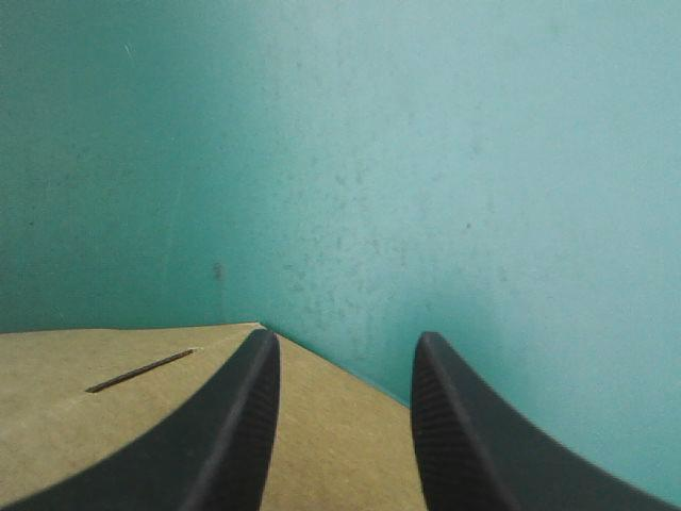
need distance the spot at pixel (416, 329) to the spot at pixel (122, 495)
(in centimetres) Approximately 20.2 cm.
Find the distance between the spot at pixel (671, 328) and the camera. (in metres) That's 0.230 m.
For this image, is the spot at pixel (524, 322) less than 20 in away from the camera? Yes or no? yes
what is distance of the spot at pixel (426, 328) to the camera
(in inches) 9.9 in or so.
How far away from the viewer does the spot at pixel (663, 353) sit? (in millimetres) 230 mm.
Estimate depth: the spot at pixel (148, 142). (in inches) Its depth is about 11.5 in.
